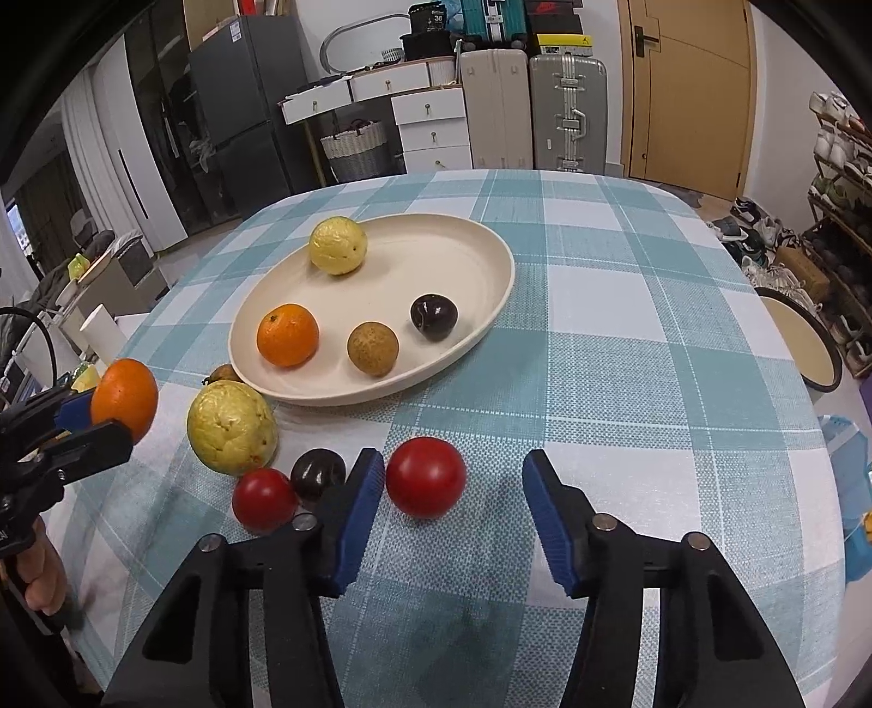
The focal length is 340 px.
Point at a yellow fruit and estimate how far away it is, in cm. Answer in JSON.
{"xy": [338, 244], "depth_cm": 21.4}
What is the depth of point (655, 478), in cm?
11.8
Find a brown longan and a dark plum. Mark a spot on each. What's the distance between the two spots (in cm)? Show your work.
Brown longan: at (373, 348), depth ≈ 15.4 cm
Dark plum: at (434, 316), depth ≈ 17.0 cm
Difference in the image plane ≈ 3.3 cm
Depth difference = 17.0 − 15.4 = 1.6 cm
Total distance = √(difference in the image plane² + depth difference²) = √(3.3² + 1.6²) = 3.7 cm
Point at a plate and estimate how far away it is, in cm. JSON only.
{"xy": [479, 244], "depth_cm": 22.0}
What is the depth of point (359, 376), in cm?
17.1
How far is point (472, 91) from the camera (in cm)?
106.1
